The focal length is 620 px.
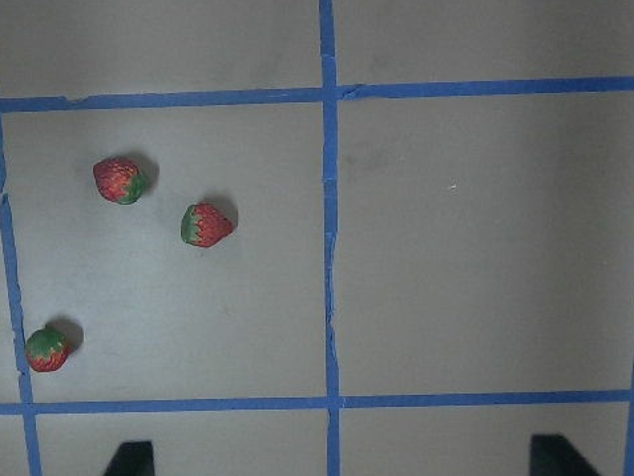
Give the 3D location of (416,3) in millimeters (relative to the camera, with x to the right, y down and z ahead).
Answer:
(69, -163, 431)

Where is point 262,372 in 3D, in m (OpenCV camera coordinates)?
(-0.043, 0.106, 0.486)

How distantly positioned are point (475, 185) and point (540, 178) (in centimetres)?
4.8

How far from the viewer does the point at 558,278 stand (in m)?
0.475

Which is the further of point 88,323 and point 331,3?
point 88,323

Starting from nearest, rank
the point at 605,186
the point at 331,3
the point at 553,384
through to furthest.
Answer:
the point at 331,3 < the point at 605,186 < the point at 553,384

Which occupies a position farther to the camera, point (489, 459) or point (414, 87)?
point (489, 459)

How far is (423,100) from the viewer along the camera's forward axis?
1.460 ft

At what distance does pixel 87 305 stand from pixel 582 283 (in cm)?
37.9

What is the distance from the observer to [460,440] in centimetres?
50.2

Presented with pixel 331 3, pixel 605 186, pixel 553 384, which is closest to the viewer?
pixel 331 3

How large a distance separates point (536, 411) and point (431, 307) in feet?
0.400

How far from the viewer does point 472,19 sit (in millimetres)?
434

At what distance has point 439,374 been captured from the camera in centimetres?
48.9

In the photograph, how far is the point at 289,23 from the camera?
0.431m

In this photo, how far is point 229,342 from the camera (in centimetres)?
48.0

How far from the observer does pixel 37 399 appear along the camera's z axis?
0.486m

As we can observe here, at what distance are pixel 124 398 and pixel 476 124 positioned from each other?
0.343 metres

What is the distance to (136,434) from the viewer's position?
49.3 centimetres

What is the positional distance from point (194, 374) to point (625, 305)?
1.103 ft

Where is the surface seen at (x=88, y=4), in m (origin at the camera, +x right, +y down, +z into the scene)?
(-0.160, -0.164, 0.425)

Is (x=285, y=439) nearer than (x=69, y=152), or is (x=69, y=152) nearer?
(x=69, y=152)

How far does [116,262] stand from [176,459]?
0.555 feet
